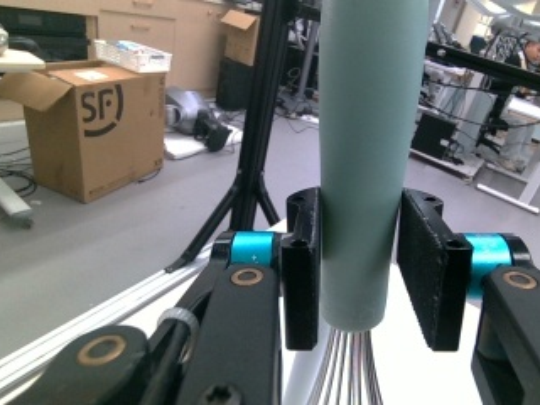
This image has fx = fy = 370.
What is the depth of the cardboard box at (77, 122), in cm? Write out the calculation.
Real span ≈ 57.7 cm
Edge pixels: (77, 63), (77, 198)
Span in the image = 198 - 63 = 135 px
Depth = focal length × real span / span in the image = 370 × 57.7 / 135 = 158.1 cm
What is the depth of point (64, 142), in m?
1.490
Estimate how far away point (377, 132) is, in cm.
8.6
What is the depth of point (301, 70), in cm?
359.7
